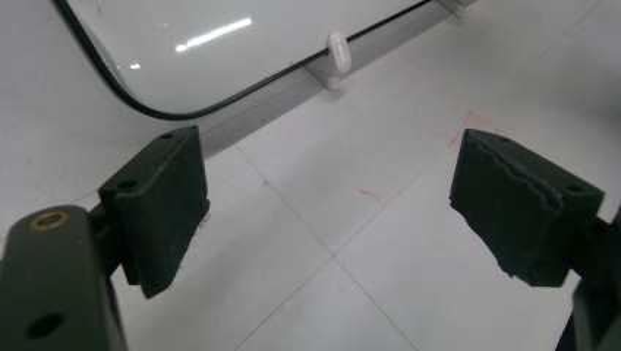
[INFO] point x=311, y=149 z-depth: 18.1cm.
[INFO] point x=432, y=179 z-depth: 19.2cm.
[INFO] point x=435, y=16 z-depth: 27.9cm.
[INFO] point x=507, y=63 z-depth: 27.3cm.
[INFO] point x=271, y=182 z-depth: 16.6cm.
